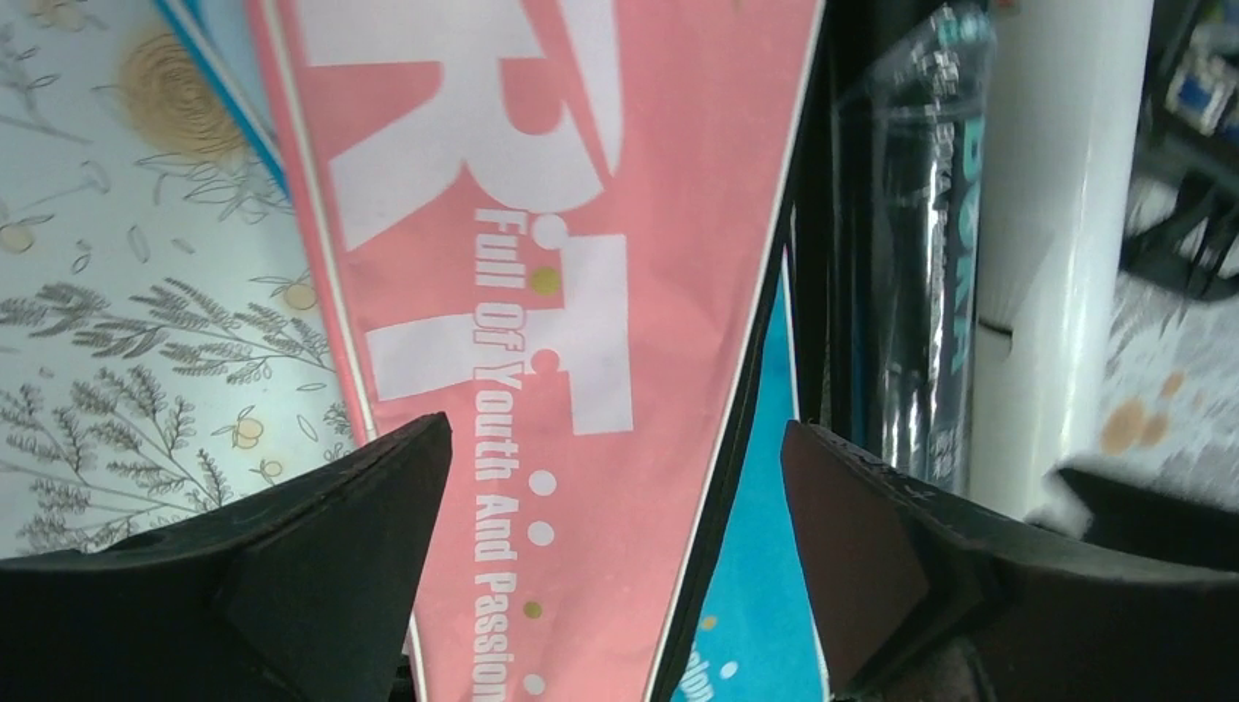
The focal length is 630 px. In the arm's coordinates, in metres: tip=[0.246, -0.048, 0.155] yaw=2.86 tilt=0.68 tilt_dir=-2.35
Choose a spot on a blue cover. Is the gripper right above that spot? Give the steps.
Blue cover: pixel (754, 661)
Spot straight below the gripper: (518, 332)
Offset right in the picture ≈ 0.129 m
Offset up in the picture ≈ -0.208 m
Picture right, in the arm's axes = (cos(yaw), sin(yaw)) = (cos(2.86), sin(2.86)) = (-0.961, 0.278)
Picture up, in the arm's axes = (-sin(yaw), cos(yaw)) = (-0.278, -0.961)
Move = offset right × picture right + offset up × picture up = 0.129 × (-0.961, 0.278) + (-0.208) × (-0.278, -0.961) = (-0.066, 0.236) m
Target = tip + move = (0.246, -0.048) + (-0.066, 0.236) = (0.180, 0.188) m
Distance to move = √((-0.066)² + 0.236²) = 0.245 m
Lined up (within 0.02 m)? 0.245 ≥ 0.02, so no
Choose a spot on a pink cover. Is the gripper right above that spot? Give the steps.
Pink cover: pixel (535, 142)
Spot straight below the gripper: (518, 332)
Offset right in the picture ≈ 0.008 m
Offset up in the picture ≈ 0.070 m
Picture right, in the arm's axes = (cos(yaw), sin(yaw)) = (cos(2.86), sin(2.86)) = (-0.961, 0.278)
Picture up, in the arm's axes = (-sin(yaw), cos(yaw)) = (-0.278, -0.961)
Move = offset right × picture right + offset up × picture up = 0.008 × (-0.961, 0.278) + 0.070 × (-0.278, -0.961) = (-0.027, -0.065) m
Target = tip + move = (0.246, -0.048) + (-0.027, -0.065) = (0.219, -0.113) m
Distance to move = √((-0.027)² + (-0.065)²) = 0.070 m
Lined up (within 0.02 m)? 0.070 ≥ 0.02, so no
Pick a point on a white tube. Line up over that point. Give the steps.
White tube: pixel (1068, 69)
Spot straight below the gripper: (518, 332)
Offset right in the picture ≈ 0.254 m
Offset up in the picture ≈ 0.106 m
Picture right, in the arm's axes = (cos(yaw), sin(yaw)) = (cos(2.86), sin(2.86)) = (-0.961, 0.278)
Picture up, in the arm's axes = (-sin(yaw), cos(yaw)) = (-0.278, -0.961)
Move = offset right × picture right + offset up × picture up = 0.254 × (-0.961, 0.278) + 0.106 × (-0.278, -0.961) = (-0.274, -0.031) m
Target = tip + move = (0.246, -0.048) + (-0.274, -0.031) = (-0.028, -0.079) m
Distance to move = √((-0.274)² + (-0.031)²) = 0.276 m
Lined up before the move (within 0.02 m)? 0.276 ≥ 0.02, so no
